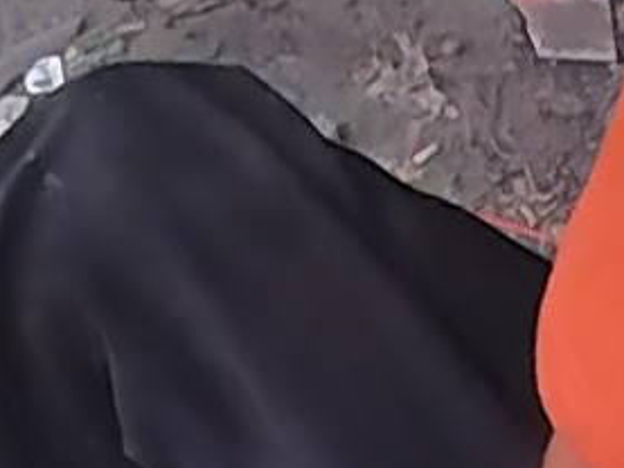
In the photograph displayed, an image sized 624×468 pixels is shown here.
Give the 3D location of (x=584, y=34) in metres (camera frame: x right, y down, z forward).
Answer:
(0.254, -0.186, 1.184)

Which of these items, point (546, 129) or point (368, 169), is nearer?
point (368, 169)

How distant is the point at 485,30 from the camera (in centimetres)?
118.6

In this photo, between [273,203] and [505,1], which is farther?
[505,1]

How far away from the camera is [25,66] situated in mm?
1188

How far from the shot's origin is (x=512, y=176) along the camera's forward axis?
105.3 centimetres

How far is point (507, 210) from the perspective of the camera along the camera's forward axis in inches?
40.63

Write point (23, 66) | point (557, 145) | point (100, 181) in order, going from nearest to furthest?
point (100, 181)
point (557, 145)
point (23, 66)

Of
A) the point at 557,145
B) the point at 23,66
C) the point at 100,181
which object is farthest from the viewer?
the point at 23,66

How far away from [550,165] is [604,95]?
0.401 ft

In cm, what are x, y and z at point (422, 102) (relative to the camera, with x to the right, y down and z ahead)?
(9.6, -11.4, 110.6)

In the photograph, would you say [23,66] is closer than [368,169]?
No

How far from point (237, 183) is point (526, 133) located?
2.258 feet

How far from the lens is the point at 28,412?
475mm

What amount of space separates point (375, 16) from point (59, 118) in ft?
2.60

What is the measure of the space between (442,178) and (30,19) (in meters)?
0.45

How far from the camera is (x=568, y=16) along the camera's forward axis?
1.20 m

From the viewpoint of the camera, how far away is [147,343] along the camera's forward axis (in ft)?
1.40

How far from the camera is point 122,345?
426mm

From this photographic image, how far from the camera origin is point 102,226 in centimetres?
42.7

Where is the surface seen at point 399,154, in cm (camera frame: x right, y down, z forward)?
(7.4, -6.7, 107.0)

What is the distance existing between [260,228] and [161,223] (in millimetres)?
34

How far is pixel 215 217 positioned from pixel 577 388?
15.5 centimetres
